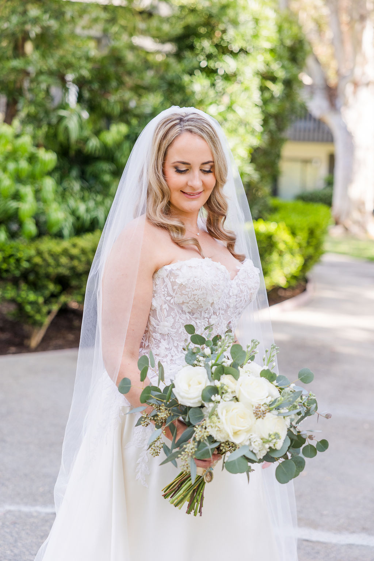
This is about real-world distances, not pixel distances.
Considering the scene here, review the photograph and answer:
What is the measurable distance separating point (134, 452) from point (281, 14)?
9.82 metres

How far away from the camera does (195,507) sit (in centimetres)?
195

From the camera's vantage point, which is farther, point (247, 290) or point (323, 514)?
point (323, 514)

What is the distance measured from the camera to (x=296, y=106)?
10461 millimetres

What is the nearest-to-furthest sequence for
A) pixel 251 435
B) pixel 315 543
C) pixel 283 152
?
pixel 251 435 < pixel 315 543 < pixel 283 152

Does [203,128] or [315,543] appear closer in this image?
[203,128]

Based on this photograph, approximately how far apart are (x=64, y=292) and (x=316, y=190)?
22.4m

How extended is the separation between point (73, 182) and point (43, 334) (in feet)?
7.12

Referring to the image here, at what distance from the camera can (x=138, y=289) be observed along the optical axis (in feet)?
6.57

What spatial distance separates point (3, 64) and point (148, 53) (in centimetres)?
229

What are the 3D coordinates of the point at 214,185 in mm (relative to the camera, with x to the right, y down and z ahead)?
(116, -401, 2320)

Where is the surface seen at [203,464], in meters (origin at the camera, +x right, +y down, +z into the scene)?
(0.05, 0.60, 1.80)

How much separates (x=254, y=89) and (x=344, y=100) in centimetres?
1012

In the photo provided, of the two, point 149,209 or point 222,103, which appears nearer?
point 149,209

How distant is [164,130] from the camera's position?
2123mm

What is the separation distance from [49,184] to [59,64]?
219 cm

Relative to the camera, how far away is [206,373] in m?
1.76

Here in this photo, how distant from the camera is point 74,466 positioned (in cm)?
219

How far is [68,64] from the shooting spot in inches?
291

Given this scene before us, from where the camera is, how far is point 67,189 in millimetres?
7281

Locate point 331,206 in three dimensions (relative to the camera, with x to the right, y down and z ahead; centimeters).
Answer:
(660, -337, 2520)

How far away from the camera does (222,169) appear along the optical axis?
223 centimetres

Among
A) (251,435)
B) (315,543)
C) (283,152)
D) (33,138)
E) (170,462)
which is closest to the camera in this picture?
(251,435)
